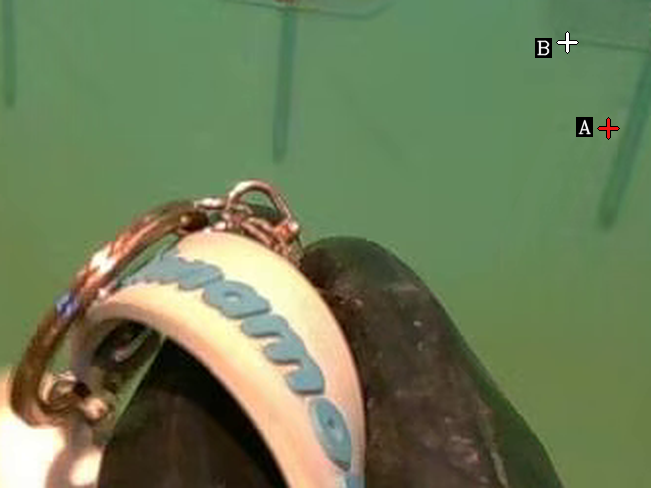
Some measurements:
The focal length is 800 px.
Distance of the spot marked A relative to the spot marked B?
I'd say 0.024 meters.
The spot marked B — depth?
It's roughly 0.203 meters from the lens.
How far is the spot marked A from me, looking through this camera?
About 0.208 meters.
